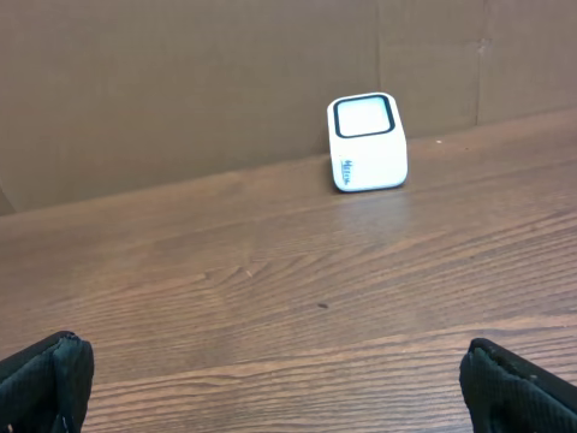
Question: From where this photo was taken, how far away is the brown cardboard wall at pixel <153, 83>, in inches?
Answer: 23.0 inches.

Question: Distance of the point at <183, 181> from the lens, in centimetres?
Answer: 67.0 centimetres.

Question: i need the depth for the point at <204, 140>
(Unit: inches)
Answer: 24.8 inches.

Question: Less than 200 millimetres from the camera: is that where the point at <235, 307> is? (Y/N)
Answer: N.

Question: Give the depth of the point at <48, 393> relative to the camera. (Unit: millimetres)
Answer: 80 millimetres.

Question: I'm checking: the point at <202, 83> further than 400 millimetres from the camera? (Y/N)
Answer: Y.

